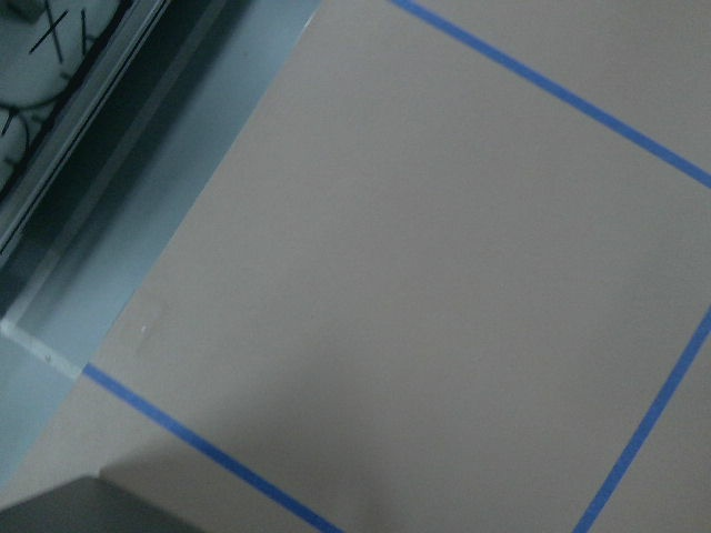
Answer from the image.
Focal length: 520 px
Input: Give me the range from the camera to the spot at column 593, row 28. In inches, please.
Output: 15.4 in
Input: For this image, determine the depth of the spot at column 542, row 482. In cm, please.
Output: 40.5 cm
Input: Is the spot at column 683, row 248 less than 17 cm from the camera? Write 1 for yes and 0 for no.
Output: 0
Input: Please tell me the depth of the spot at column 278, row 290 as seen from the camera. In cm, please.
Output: 40.1 cm
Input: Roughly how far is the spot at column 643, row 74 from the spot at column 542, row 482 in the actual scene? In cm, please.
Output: 32.4 cm
